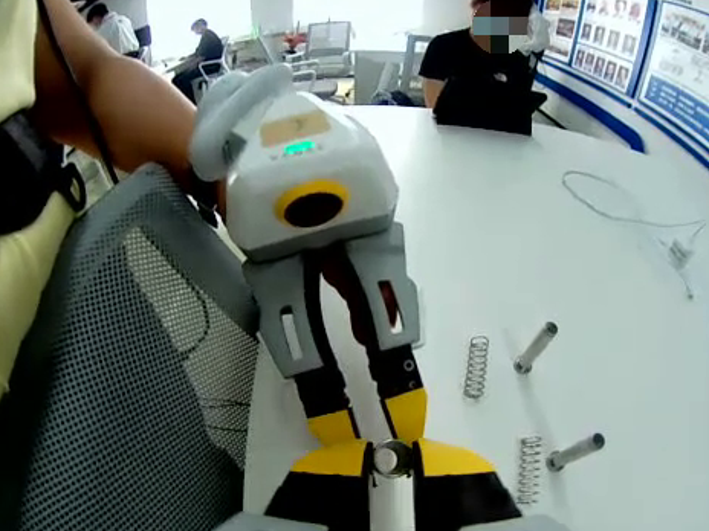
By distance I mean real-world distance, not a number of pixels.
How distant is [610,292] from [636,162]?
665mm

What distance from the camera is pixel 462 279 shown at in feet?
1.006

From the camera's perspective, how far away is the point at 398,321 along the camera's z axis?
0.177m

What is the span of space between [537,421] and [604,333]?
0.443 ft

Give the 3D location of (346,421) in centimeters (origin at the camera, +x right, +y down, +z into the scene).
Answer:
(-0.5, 7.4, 14.1)

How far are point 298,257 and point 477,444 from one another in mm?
177

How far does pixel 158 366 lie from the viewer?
0.197 m

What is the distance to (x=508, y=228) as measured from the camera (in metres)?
0.367

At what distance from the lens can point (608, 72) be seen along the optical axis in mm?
1885

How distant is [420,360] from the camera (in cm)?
24.6

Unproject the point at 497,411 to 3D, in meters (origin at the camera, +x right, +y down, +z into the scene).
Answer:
(0.106, 0.110, 0.208)

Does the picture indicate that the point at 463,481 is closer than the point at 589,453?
Yes

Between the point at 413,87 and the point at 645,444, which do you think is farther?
the point at 413,87

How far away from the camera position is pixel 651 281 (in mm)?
296

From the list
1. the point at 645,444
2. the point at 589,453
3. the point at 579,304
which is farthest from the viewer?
the point at 579,304

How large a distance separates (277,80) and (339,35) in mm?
3323

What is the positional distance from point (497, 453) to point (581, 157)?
2.196 feet

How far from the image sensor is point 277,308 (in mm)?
154

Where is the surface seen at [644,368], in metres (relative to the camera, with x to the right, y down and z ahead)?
(0.288, 0.100, 0.213)

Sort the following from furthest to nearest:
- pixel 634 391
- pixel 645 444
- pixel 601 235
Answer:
pixel 601 235 → pixel 634 391 → pixel 645 444

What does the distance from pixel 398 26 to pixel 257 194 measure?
179.10 inches

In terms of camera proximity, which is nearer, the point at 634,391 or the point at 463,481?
the point at 463,481

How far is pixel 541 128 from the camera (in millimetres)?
670
